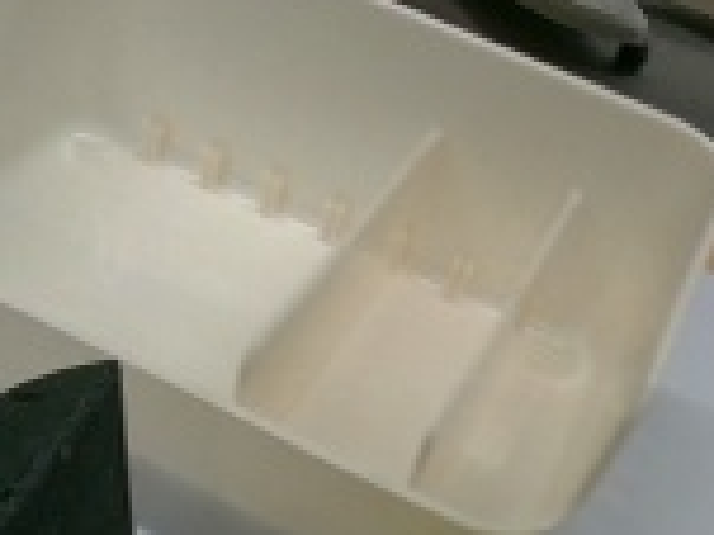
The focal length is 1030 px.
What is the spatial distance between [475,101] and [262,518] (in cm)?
14.6

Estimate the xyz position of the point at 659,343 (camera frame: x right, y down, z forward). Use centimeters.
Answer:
(6.8, 1.7, 22.9)

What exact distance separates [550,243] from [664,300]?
0.038 meters

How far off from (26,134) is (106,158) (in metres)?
0.031

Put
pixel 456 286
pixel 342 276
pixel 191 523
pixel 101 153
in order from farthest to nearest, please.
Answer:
pixel 101 153 > pixel 456 286 > pixel 342 276 > pixel 191 523

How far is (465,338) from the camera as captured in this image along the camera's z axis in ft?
1.145

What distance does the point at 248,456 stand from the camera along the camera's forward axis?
251 millimetres

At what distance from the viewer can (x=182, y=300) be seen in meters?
0.337

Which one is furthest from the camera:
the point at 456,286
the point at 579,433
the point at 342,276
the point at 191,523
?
the point at 456,286

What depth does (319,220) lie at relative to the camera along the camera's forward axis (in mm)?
374

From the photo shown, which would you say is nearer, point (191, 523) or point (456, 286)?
point (191, 523)

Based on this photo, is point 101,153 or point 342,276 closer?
point 342,276

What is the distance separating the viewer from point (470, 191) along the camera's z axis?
0.343 m

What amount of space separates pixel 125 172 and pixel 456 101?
0.128 meters

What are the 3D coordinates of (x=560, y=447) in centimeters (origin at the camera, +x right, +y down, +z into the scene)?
(6.4, 5.7, 31.9)

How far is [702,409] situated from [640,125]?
0.105 m

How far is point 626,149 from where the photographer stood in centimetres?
31.4

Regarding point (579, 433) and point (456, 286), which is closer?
point (579, 433)

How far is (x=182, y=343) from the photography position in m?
0.324

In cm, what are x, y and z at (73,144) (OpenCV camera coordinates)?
(-10.4, -4.4, 38.6)

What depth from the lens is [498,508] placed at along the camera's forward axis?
29.7 cm

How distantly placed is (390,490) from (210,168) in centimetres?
18.0

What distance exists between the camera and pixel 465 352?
1.127 ft
